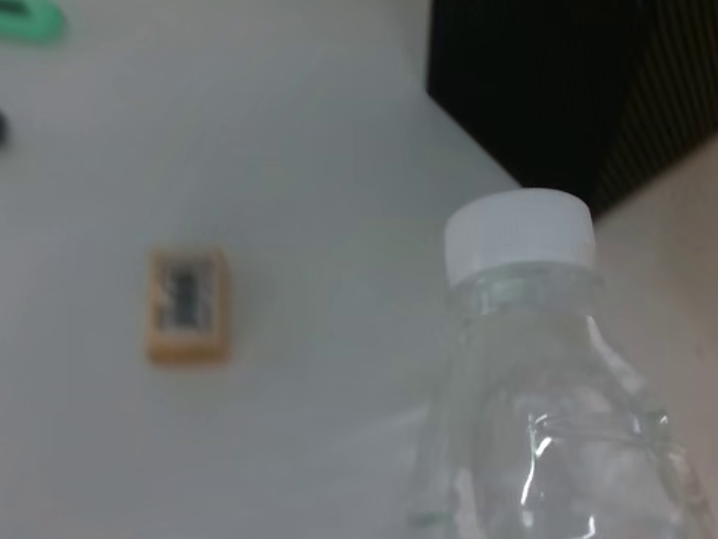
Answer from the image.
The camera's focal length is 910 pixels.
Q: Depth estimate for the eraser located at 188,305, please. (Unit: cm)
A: approximately 25.9 cm
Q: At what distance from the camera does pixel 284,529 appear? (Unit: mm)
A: approximately 241 mm
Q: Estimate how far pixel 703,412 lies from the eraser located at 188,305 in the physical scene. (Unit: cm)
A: approximately 14.6 cm
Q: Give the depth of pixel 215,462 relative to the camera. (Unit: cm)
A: approximately 25.0 cm
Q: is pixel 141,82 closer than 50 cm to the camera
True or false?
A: true
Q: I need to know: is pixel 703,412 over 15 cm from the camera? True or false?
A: true
